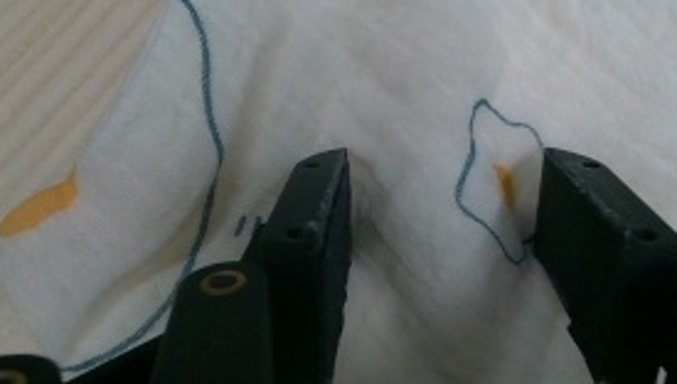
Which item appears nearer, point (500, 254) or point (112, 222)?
point (500, 254)

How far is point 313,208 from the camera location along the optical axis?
0.257 feet

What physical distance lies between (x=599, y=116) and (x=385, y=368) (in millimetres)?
72

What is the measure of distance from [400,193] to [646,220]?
0.135 ft

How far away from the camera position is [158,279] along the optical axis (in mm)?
111

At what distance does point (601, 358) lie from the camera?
73mm

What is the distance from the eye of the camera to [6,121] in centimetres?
13.0

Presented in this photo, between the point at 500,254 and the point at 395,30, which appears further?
the point at 395,30

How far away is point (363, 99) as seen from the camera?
0.333ft

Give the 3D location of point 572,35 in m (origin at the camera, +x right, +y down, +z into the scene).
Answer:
(0.055, -0.037, 0.118)

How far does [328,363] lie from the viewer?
78 millimetres

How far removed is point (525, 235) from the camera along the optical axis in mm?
94

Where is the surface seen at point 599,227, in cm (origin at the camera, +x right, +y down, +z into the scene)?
(3.7, 0.5, 7.2)

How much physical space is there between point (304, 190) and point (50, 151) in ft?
0.244

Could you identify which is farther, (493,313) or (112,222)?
(112,222)

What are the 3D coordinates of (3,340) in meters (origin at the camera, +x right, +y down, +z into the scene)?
(-0.069, 0.031, 0.121)

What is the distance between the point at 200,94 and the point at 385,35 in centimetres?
4.3

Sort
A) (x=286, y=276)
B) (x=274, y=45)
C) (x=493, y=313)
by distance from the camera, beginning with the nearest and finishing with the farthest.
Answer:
1. (x=286, y=276)
2. (x=493, y=313)
3. (x=274, y=45)

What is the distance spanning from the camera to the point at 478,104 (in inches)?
3.88

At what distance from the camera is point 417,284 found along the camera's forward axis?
0.344 feet

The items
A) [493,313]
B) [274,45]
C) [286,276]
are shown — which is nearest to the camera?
[286,276]

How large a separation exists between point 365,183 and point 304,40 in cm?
4.3
